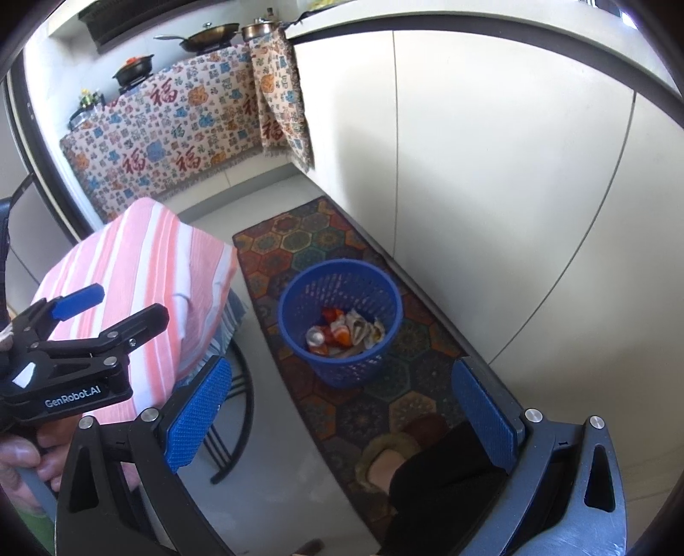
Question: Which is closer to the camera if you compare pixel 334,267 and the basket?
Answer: The basket.

